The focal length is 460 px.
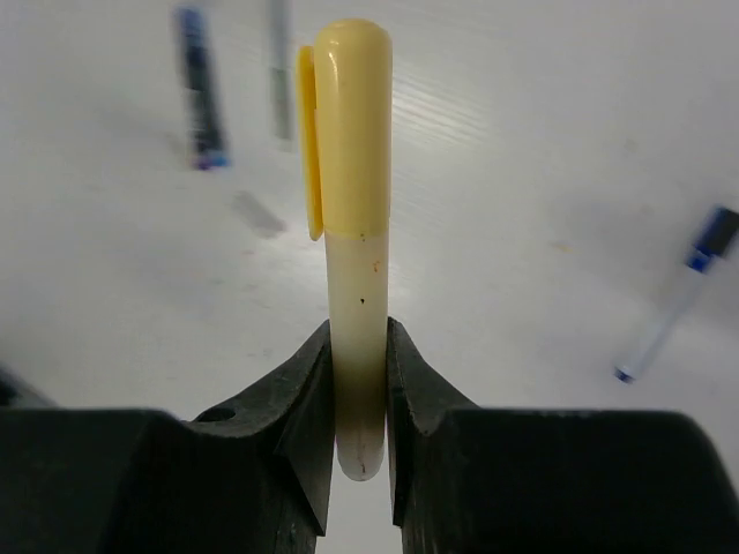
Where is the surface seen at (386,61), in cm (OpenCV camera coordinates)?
(0.1, -4.0, 8.5)

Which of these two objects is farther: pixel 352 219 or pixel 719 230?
pixel 719 230

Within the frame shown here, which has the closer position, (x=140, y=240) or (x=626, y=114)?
(x=626, y=114)

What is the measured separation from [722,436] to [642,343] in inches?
2.54

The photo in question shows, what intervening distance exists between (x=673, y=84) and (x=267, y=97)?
0.242 meters

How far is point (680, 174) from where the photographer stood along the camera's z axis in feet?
0.762

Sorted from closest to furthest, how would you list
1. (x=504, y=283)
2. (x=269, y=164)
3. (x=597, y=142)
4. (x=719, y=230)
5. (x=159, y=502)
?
1. (x=159, y=502)
2. (x=719, y=230)
3. (x=597, y=142)
4. (x=504, y=283)
5. (x=269, y=164)

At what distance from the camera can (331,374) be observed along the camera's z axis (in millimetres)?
100

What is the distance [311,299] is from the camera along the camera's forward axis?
1.069 ft

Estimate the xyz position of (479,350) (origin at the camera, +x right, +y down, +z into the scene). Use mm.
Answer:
(64, 48, 287)

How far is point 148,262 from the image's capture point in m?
0.378

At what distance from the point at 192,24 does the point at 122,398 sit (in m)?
0.327

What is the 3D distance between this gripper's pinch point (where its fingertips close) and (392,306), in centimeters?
15.5

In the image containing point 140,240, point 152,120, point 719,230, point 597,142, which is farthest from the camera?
point 140,240

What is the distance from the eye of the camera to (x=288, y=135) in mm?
311

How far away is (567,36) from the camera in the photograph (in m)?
0.240

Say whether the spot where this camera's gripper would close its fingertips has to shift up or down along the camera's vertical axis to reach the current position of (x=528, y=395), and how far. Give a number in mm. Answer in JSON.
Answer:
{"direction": "down", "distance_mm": 56}

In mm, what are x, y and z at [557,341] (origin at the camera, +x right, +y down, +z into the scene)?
(106, 39, 269)

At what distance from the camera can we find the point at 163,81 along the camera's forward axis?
341 mm

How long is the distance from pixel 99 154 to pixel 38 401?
0.277 metres

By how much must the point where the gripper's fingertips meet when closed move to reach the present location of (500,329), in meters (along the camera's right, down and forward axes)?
(0.080, 0.015, 0.130)

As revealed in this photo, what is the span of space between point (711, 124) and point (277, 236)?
0.264 meters

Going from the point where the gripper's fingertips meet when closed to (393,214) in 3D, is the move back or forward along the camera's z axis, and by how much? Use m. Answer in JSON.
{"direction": "forward", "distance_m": 0.144}

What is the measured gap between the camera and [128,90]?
13.98 inches

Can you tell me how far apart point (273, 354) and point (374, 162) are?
28.0 cm

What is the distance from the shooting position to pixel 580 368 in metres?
0.266

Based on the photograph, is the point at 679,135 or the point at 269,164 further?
the point at 269,164
